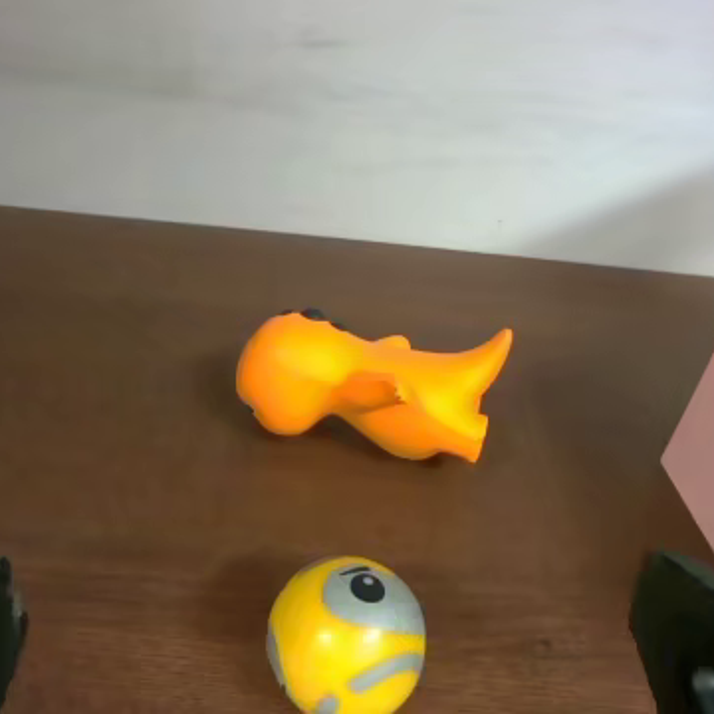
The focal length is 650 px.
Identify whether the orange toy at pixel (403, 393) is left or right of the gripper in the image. Confirmed: right.
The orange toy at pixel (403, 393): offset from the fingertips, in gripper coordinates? You'd move 1.4 inches right, 3.3 inches down and 8.3 inches forward.
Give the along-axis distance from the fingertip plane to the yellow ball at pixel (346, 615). Looks like 3.5 inches.
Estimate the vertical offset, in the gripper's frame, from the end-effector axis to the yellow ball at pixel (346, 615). It's 4.1 inches down in the gripper's frame.
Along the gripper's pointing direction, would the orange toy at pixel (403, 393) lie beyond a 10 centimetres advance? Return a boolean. true
